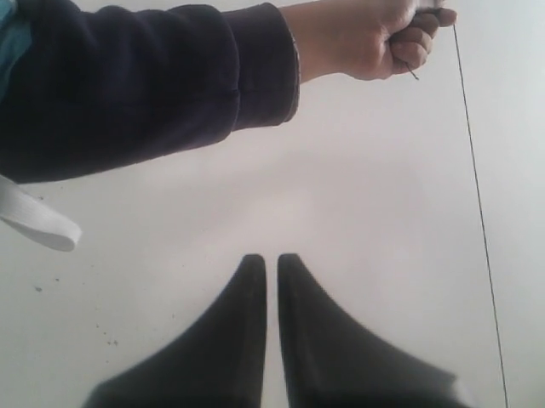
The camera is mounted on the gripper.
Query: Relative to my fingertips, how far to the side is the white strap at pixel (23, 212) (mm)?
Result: Measured left/right from the fingertips, the white strap at pixel (23, 212) sits 85 millimetres left.
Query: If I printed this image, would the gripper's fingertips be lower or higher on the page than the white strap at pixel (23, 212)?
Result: The gripper's fingertips are lower in the image.
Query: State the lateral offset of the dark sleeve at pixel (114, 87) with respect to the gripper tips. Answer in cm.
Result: With respect to the gripper tips, the lateral displacement of the dark sleeve at pixel (114, 87) is 6.7 centimetres left.
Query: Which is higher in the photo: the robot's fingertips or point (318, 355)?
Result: The robot's fingertips are higher in the photo.
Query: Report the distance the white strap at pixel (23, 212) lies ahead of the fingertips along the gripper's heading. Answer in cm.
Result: Counting only the direction the gripper points, the white strap at pixel (23, 212) is ahead of the jaw tips by 2.9 centimetres.
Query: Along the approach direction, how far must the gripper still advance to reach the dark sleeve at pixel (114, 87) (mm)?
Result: Looking down the gripper's axis, the fingertips are behind the dark sleeve at pixel (114, 87) by 78 millimetres.
